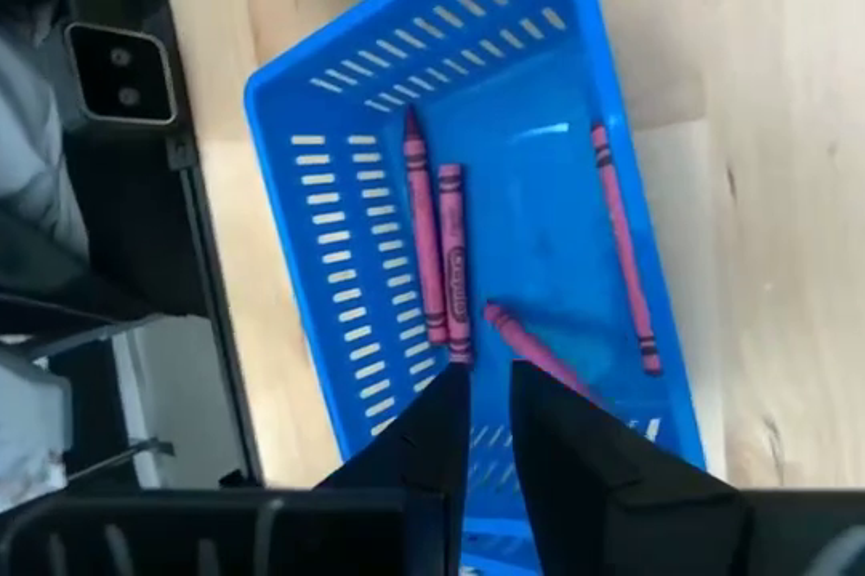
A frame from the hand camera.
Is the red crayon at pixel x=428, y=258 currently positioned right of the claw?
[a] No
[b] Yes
a
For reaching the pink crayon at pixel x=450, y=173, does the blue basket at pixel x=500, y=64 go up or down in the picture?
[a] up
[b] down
b
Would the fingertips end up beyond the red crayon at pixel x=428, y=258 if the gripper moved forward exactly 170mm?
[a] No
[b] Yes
b
